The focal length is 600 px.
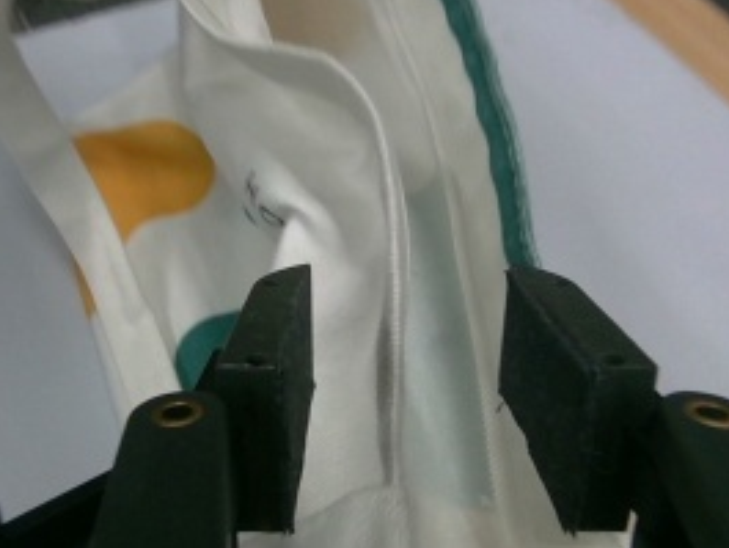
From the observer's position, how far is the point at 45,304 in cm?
28.7

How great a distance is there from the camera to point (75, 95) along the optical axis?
352 mm

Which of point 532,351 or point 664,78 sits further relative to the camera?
point 664,78

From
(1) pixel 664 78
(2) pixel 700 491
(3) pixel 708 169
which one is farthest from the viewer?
(1) pixel 664 78

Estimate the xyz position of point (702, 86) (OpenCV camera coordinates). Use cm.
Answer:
(21.8, -12.0, 38.4)

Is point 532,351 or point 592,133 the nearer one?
point 532,351

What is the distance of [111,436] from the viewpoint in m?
0.26

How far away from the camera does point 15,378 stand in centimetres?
26.9

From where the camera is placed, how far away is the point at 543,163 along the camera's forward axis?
34.5 centimetres

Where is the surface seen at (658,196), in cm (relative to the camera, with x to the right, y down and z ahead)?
(16.6, -4.4, 33.8)

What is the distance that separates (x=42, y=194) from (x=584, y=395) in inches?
11.47

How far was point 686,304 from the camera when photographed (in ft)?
1.00

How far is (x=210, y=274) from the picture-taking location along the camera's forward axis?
27.8 centimetres

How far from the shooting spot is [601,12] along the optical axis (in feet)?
1.36

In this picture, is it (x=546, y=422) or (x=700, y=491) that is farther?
(x=546, y=422)

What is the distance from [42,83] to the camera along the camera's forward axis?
0.35m

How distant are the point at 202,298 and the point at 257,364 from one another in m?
0.21

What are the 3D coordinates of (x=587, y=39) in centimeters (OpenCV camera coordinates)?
(14.9, -15.7, 40.0)

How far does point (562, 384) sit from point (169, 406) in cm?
5.0

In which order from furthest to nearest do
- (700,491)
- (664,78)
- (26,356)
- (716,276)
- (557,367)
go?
(664,78)
(716,276)
(26,356)
(557,367)
(700,491)

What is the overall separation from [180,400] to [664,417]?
5.6cm

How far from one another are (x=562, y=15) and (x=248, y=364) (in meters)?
0.42

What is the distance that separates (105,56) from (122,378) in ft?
0.71
